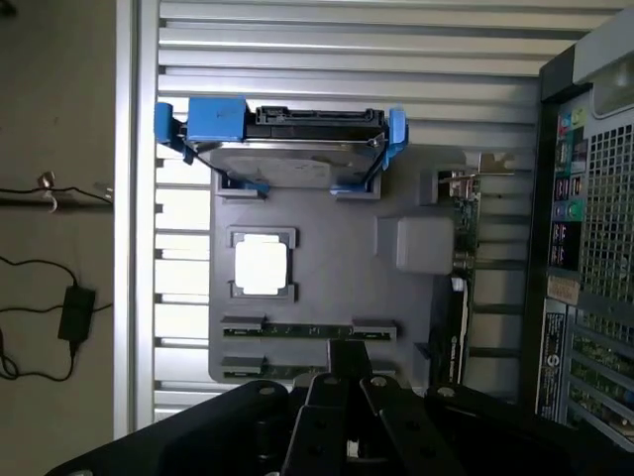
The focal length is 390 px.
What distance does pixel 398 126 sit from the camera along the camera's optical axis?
171mm

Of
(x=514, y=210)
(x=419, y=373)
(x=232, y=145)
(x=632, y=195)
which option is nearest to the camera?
(x=232, y=145)

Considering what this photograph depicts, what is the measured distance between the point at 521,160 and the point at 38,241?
1381 millimetres

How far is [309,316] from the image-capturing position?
1.102ft

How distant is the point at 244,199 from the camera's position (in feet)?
1.086

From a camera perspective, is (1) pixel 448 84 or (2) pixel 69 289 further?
(2) pixel 69 289

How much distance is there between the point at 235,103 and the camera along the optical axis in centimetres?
17.9

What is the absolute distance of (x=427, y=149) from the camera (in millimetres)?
333

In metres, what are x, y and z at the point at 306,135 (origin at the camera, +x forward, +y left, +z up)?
(0.183, 0.004, 0.050)

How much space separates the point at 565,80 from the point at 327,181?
19.1 centimetres

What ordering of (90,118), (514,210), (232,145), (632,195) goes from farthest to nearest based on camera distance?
(90,118), (514,210), (632,195), (232,145)

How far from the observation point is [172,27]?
0.340m

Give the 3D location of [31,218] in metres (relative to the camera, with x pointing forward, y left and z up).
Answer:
(1.218, 0.901, 0.076)

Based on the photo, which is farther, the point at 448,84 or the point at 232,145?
the point at 448,84

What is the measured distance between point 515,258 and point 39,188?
4.519ft

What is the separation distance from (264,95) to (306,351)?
0.225 m

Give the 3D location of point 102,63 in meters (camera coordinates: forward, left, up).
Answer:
(1.189, 0.658, 0.550)

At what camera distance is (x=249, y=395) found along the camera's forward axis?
10.1 centimetres

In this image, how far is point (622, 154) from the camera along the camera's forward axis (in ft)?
0.802

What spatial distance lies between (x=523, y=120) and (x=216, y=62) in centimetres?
27.1

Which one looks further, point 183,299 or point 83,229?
point 83,229

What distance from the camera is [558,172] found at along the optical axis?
307 mm

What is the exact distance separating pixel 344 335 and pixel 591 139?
0.780 ft
